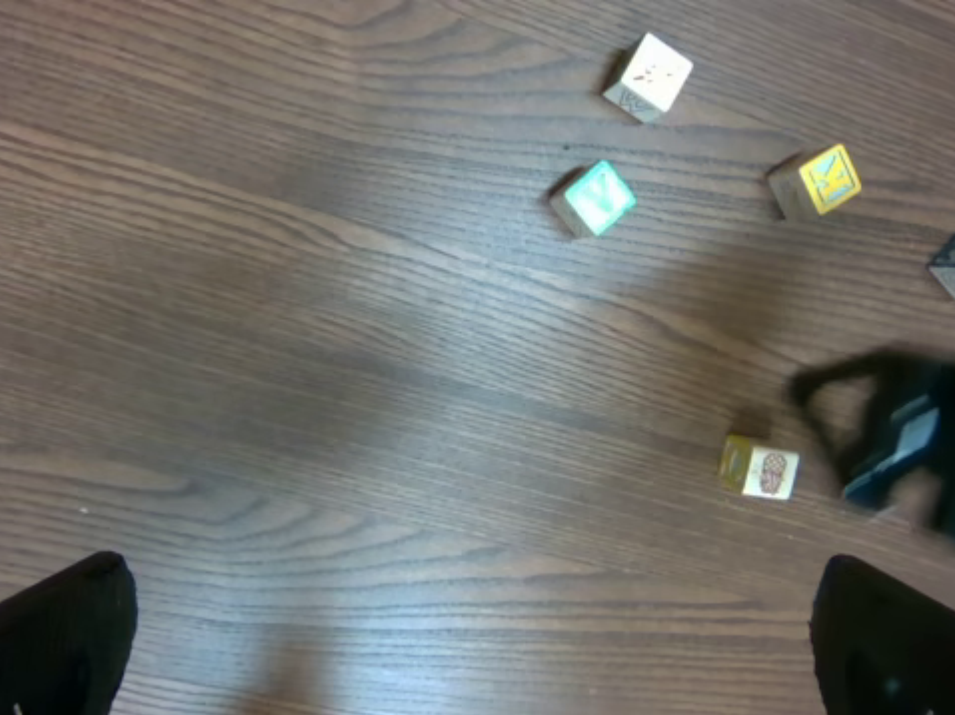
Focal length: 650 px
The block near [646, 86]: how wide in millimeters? Approximately 33 millimetres
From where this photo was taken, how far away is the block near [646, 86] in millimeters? Approximately 337 millimetres
